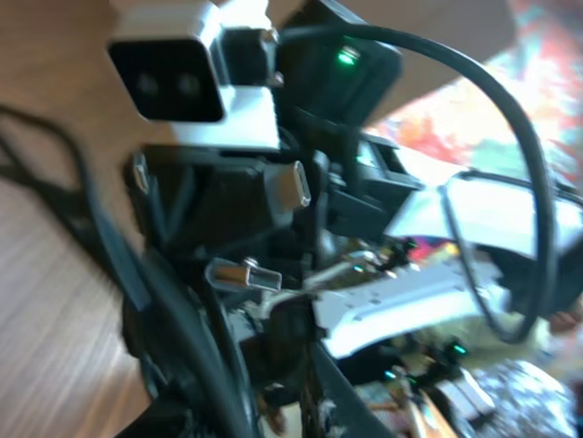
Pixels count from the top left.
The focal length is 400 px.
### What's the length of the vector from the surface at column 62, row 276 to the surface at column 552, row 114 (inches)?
Roughly 116.4 in

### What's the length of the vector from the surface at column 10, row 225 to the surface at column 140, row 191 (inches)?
Roughly 10.3 in

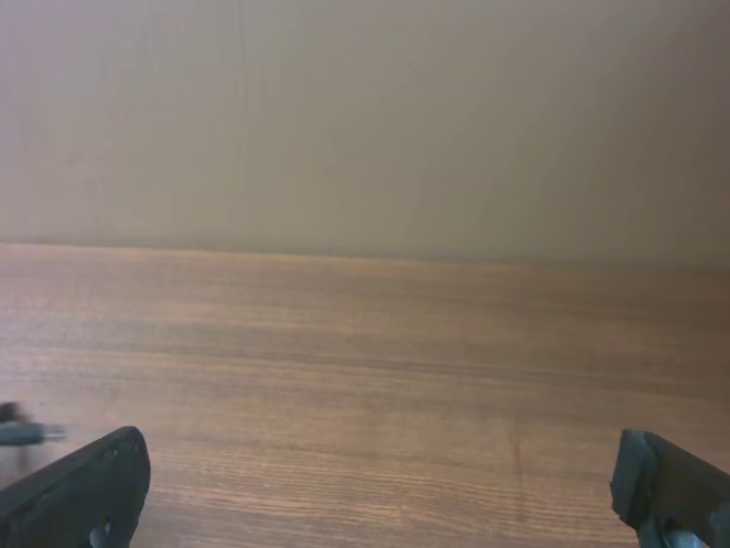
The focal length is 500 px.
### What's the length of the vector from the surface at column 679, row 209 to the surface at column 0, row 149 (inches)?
Roughly 33.5 in

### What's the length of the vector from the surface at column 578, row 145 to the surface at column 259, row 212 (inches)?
Roughly 15.6 in

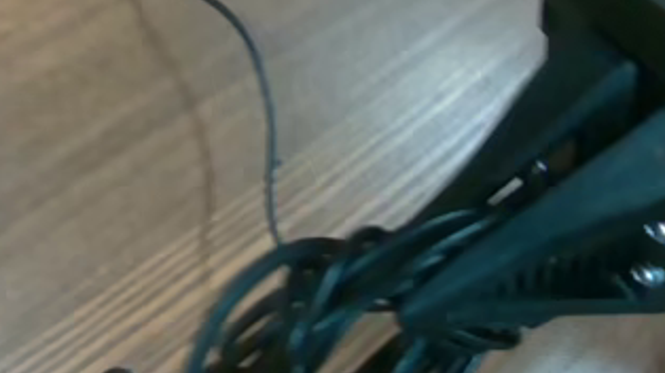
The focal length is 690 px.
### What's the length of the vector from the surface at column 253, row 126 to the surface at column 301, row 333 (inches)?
Roughly 8.0 in

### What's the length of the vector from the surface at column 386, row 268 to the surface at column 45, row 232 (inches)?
Roughly 7.6 in

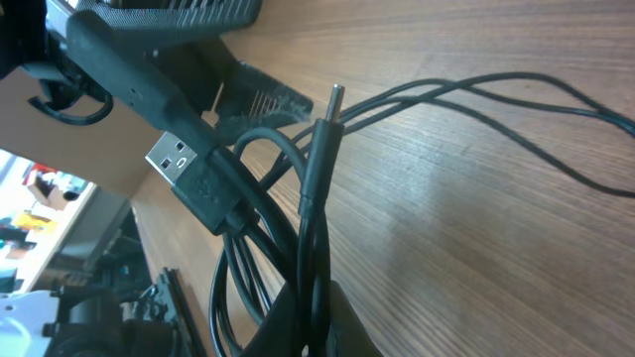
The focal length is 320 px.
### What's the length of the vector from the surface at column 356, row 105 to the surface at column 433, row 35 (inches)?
Roughly 4.6 in

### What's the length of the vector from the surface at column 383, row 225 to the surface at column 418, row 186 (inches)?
Roughly 1.9 in

